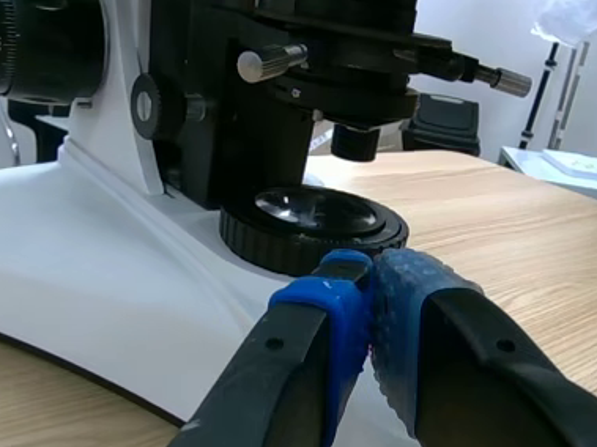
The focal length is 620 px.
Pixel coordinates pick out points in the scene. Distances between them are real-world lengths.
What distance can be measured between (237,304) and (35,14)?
135 mm

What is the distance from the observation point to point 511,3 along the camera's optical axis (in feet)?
7.559

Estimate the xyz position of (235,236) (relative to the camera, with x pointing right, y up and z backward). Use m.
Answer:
(-0.020, -0.005, -0.198)

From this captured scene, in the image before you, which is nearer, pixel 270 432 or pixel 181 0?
pixel 270 432

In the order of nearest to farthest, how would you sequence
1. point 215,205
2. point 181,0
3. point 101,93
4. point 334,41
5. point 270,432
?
1. point 270,432
2. point 334,41
3. point 181,0
4. point 215,205
5. point 101,93

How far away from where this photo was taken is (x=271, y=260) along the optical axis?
0.624ft

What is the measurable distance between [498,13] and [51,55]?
2.309 metres

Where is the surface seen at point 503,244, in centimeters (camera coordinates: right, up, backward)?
(16.0, -1.7, -47.9)

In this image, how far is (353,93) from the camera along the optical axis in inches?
7.67

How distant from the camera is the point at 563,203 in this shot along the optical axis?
2.059 ft

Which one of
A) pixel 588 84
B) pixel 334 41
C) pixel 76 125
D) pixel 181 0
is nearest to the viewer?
pixel 334 41

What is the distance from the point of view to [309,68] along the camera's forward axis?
190 mm

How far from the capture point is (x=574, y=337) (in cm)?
34.3

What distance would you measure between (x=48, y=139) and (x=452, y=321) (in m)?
1.166

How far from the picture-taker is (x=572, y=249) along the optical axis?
49.2 centimetres

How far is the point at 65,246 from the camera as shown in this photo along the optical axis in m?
0.230

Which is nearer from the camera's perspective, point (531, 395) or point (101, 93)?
point (531, 395)

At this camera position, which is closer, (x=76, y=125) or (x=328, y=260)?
(x=328, y=260)

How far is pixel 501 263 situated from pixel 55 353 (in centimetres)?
31.4

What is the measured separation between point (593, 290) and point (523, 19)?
2.204 m

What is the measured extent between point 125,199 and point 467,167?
54.6 cm

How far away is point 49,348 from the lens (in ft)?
0.761

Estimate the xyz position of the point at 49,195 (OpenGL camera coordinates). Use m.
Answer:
(-0.103, 0.011, -0.261)
